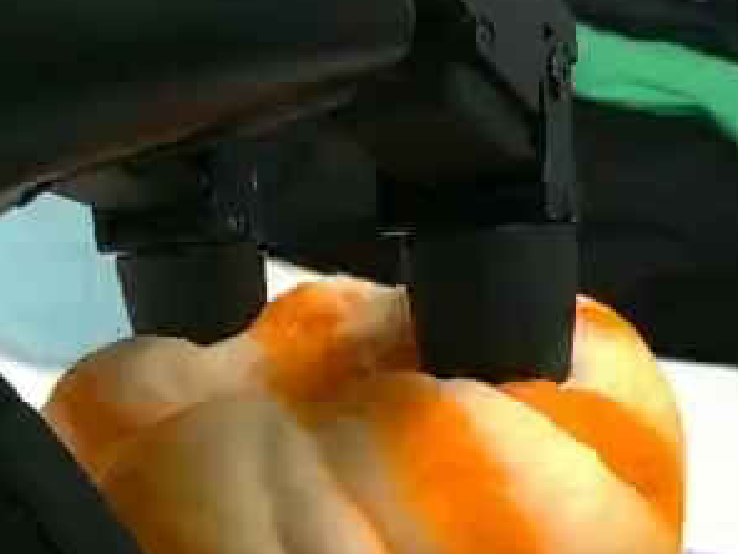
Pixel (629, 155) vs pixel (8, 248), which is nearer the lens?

Pixel (8, 248), I think.

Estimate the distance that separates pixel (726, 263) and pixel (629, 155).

They're about 11 cm apart.

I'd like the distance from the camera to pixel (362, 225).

Roughly 65 cm.

